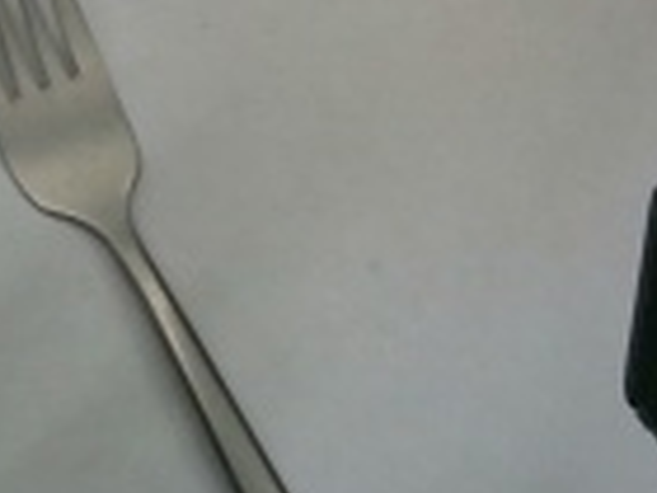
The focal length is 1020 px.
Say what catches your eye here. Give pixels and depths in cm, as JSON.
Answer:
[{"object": "fork", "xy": [129, 223], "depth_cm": 17.6}]

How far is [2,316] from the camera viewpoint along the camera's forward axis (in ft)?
0.545

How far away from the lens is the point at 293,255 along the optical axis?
0.185 meters

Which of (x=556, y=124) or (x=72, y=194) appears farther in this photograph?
(x=556, y=124)

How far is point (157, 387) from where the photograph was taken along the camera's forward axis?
17.1 centimetres

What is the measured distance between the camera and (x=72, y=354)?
0.551ft

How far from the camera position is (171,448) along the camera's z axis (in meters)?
0.168

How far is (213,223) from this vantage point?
0.182m

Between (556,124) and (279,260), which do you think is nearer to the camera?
(279,260)

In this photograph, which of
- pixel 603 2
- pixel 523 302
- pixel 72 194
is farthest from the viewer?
pixel 603 2

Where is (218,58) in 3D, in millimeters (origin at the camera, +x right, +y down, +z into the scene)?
(-21, -36, 192)

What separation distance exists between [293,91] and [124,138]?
0.114 feet

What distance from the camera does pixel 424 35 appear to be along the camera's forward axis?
208 millimetres

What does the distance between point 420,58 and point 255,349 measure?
69mm

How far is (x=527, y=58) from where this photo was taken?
21.4 centimetres

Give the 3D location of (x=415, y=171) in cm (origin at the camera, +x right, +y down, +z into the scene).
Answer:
(1.6, -1.5, 19.8)

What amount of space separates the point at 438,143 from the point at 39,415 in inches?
3.59

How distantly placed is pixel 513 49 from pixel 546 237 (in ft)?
0.132
